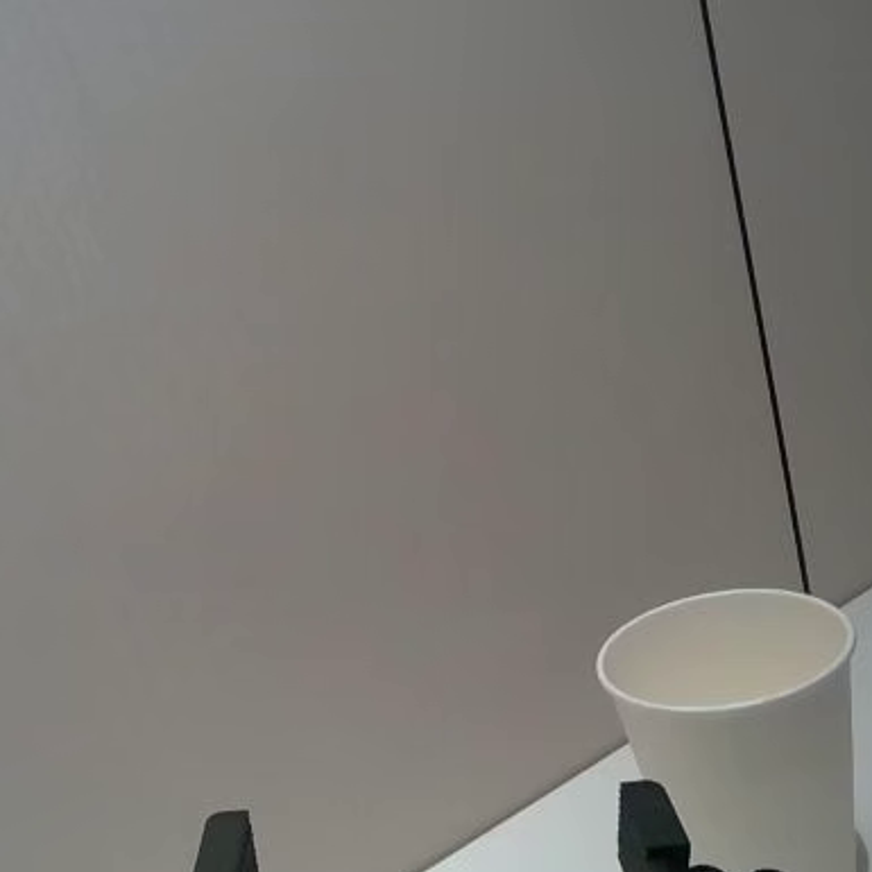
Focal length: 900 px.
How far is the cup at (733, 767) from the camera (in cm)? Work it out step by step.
Physical size ≈ 6.9 cm
Edges: (640, 771), (853, 764)
Size in the image = sqrt((853 - 640)^2 + (771 - 764)^2) = 213 px
Depth = focal length * physical size / size in the image = 900 * 6.9 / 213 = 29.2 cm
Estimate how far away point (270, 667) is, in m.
0.37
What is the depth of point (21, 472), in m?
0.32
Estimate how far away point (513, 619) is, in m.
0.42
